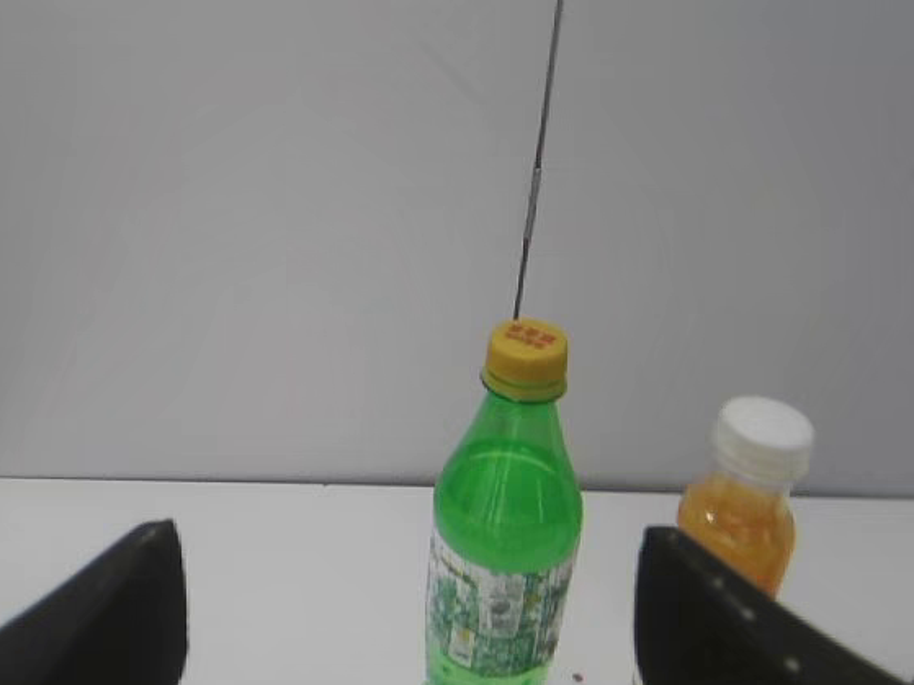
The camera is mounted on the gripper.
Question: Is the green soda bottle located at (x=506, y=556) leftward or rightward of the gripper? Format: JSON
Answer: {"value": "right"}

Question: Find the depth of the green soda bottle located at (x=506, y=556). [centimeters] Format: JSON
Answer: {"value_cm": 29.2}

